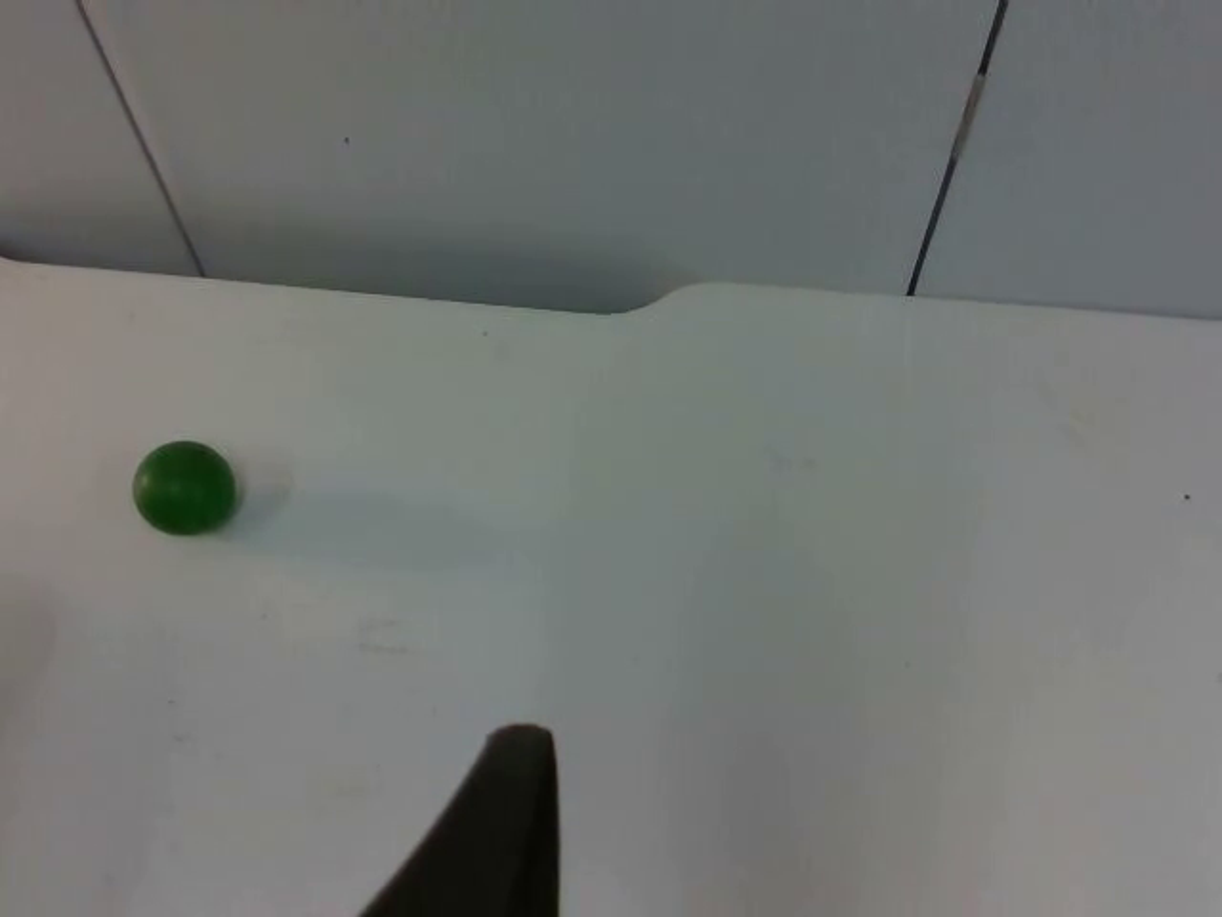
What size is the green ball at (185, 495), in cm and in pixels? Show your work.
Physical span ~ 4.2 cm
Endpoints: (185, 442), (185, 533)
Span in the image = 533 - 442 = 91 px
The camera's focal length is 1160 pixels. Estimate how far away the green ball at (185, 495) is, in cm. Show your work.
Depth = focal length * physical span / span in the image = 1160 * 4.2 / 91 = 53.5 cm
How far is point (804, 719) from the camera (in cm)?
49.8
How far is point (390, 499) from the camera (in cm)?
56.4
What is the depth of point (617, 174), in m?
0.575
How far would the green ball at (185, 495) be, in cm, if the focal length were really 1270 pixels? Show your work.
Depth = focal length * physical span / span in the image = 1270 * 4.2 / 91 = 58.6 cm
